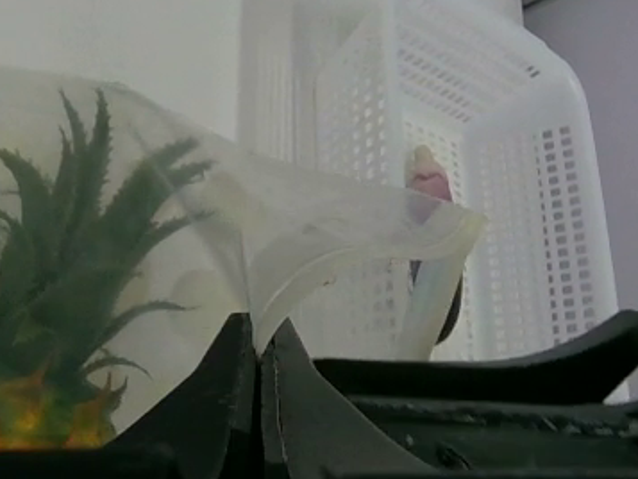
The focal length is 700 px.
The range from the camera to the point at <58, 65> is 15 inches.
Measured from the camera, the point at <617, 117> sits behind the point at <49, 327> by 17 inches.
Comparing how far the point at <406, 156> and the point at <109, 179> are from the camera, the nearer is the point at <109, 179>.
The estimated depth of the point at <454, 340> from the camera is 23 inches.
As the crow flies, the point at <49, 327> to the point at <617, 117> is 25 inches.
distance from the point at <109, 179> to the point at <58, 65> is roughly 3 inches
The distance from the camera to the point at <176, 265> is 16 inches.
